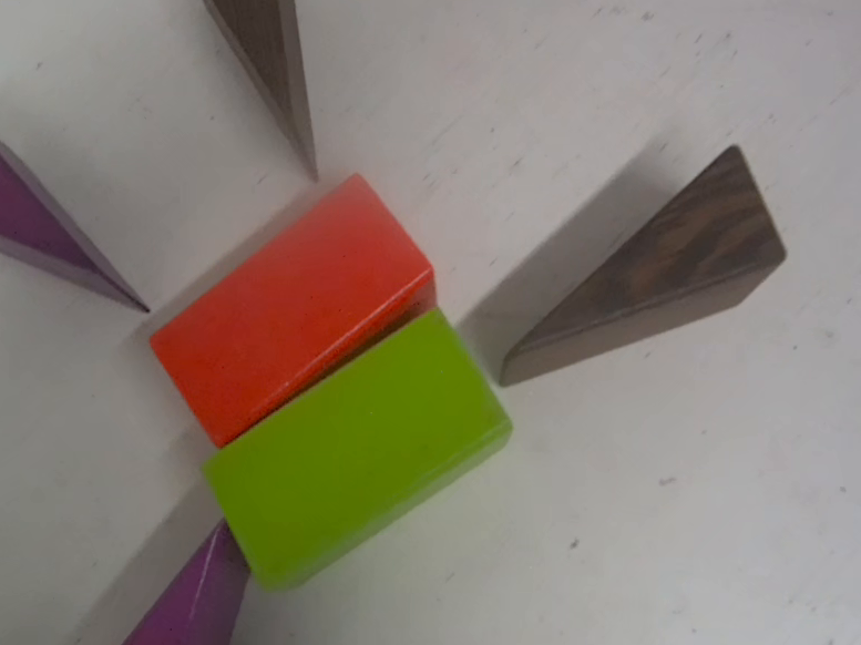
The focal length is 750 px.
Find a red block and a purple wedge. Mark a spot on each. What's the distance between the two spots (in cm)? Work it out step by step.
Red block: pixel (288, 304), depth ≈ 16.3 cm
Purple wedge: pixel (11, 215), depth ≈ 17.9 cm
Difference across the image ≈ 7.1 cm
Depth difference = 17.9 - 16.3 = 1.6 cm
Total distance = sqrt(difference across the image^2 + depth difference^2) = sqrt(7.1^2 + 1.6^2) = 7.3 cm
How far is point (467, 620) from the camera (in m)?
0.173
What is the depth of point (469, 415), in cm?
15.3
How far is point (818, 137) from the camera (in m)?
0.182
